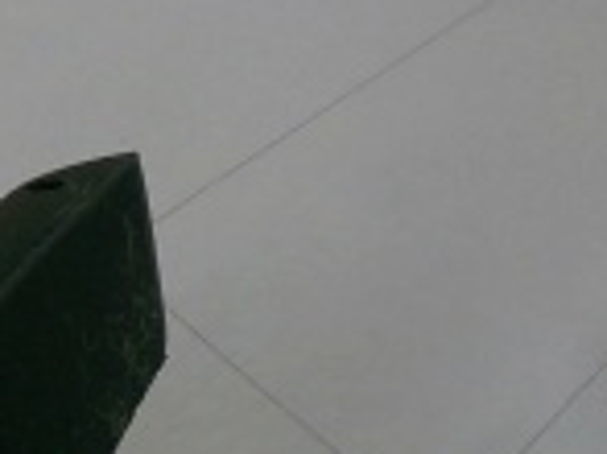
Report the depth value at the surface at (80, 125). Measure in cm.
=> 21.0 cm.
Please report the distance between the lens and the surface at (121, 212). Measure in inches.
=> 3.8 in.
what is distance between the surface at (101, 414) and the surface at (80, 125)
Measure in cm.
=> 13.0 cm.
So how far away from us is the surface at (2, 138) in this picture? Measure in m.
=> 0.210 m.
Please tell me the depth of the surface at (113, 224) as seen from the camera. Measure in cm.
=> 9.5 cm.
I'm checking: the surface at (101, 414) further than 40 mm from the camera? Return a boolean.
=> True
